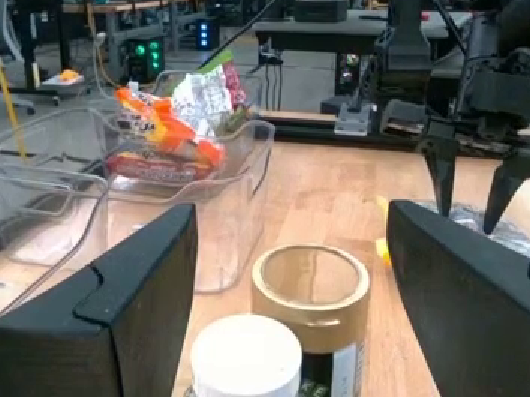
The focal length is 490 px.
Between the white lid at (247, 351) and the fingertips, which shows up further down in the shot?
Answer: The white lid at (247, 351) is further down in the shot.
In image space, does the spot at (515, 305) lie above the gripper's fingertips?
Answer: No.
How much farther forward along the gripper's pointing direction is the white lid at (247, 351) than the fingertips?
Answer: 5.3 cm along the approach axis.
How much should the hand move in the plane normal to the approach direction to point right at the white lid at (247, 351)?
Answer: You'd move 0.9 cm left and 9.1 cm down.
